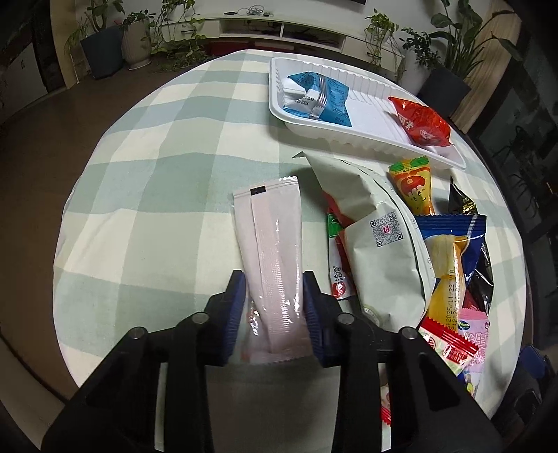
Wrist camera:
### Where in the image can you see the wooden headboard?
I don't see a wooden headboard.

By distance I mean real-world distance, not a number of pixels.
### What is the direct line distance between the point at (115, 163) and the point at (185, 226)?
It's about 0.111 m.

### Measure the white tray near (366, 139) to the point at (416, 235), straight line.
Close to 0.126 m.

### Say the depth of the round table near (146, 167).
It's 0.163 m away.

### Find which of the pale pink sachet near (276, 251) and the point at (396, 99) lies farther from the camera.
The point at (396, 99) is more distant.

